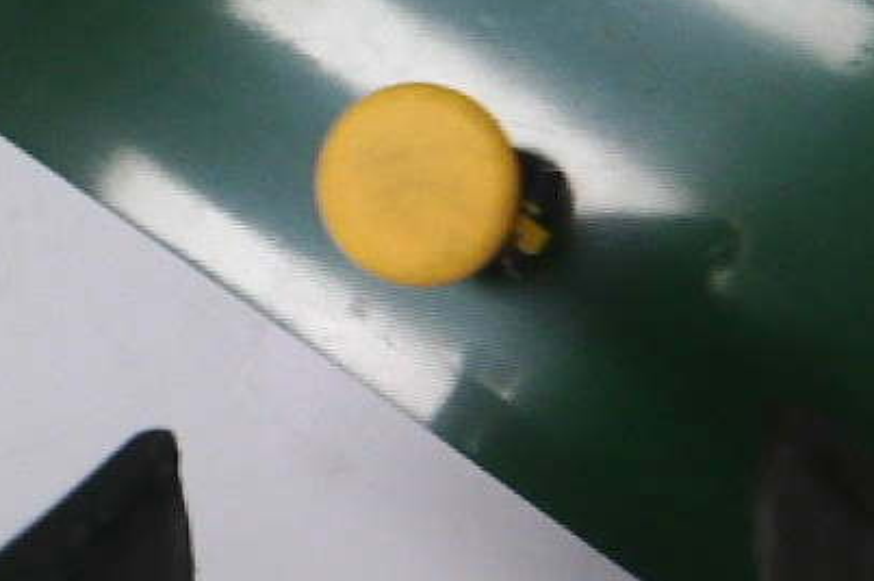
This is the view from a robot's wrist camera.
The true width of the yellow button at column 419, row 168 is 3.3 cm.
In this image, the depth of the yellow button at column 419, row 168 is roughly 17.0 cm.
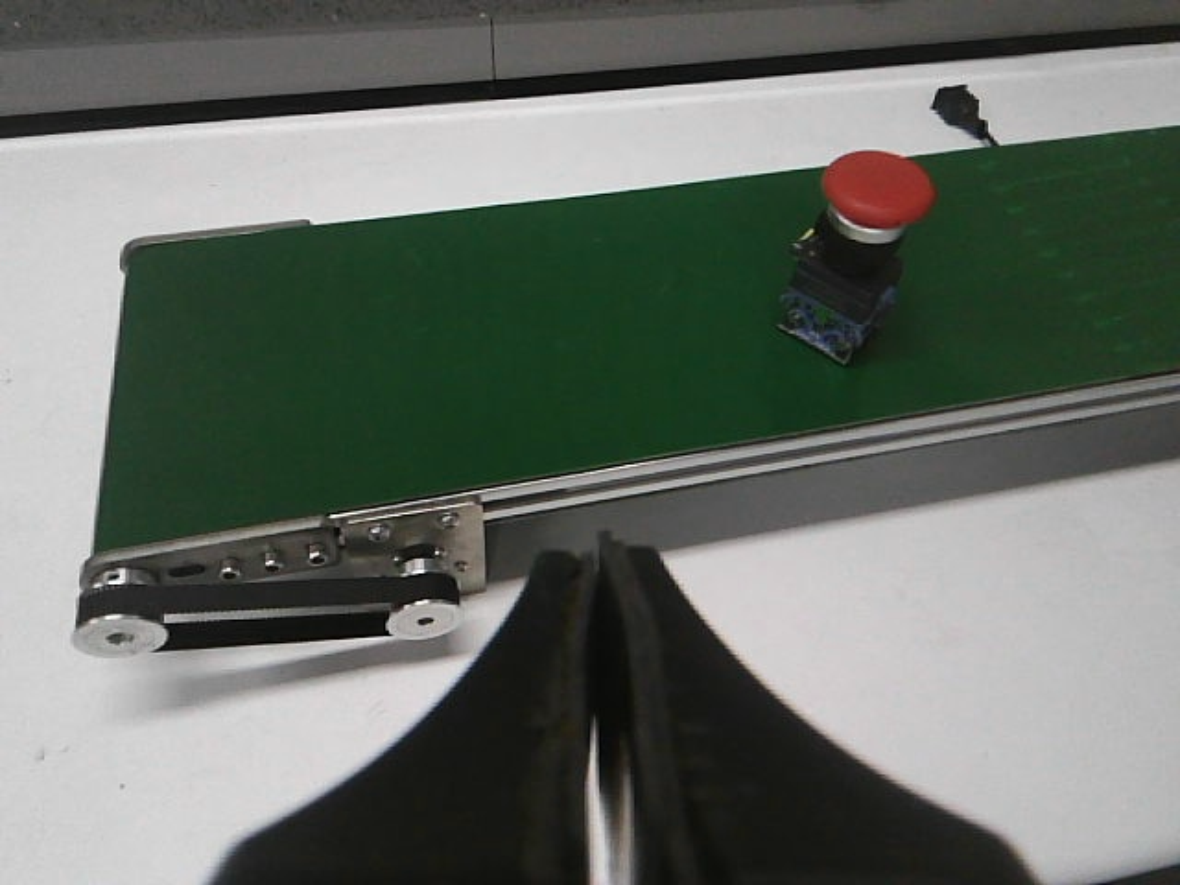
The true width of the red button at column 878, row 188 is 3.7 cm.
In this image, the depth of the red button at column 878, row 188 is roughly 30.8 cm.
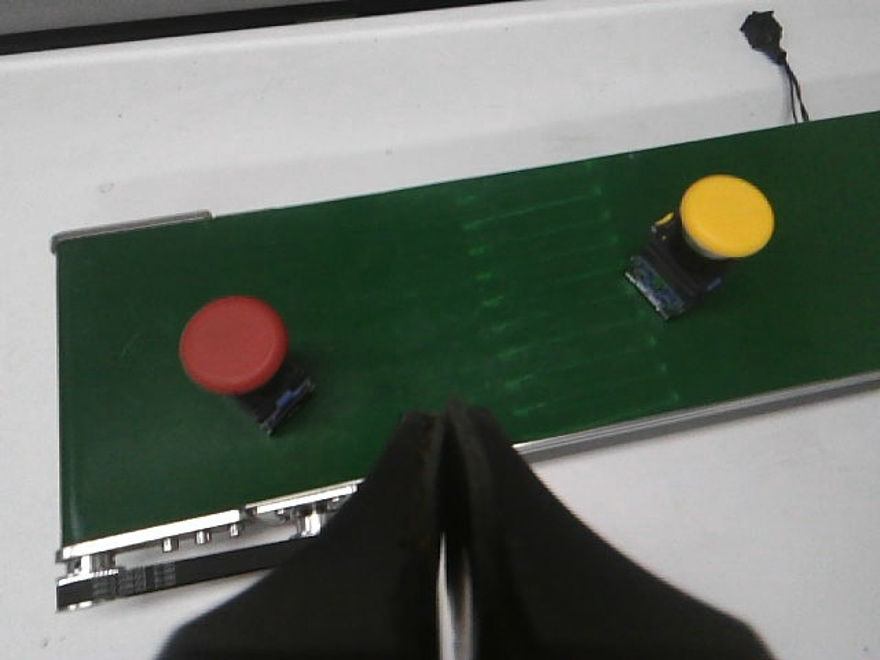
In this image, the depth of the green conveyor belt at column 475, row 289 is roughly 34.4 cm.
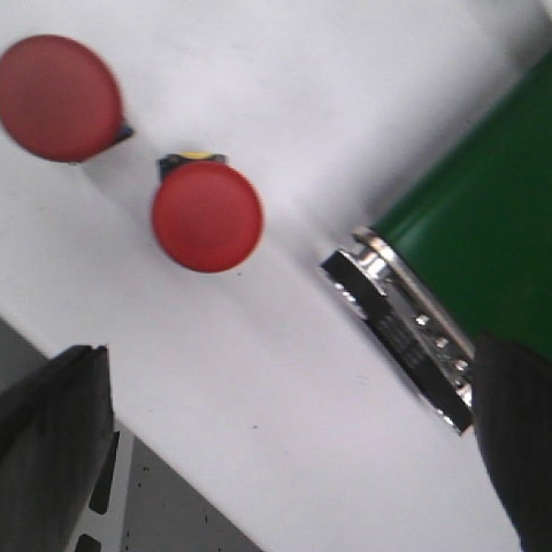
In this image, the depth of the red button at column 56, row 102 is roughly 17.4 cm.
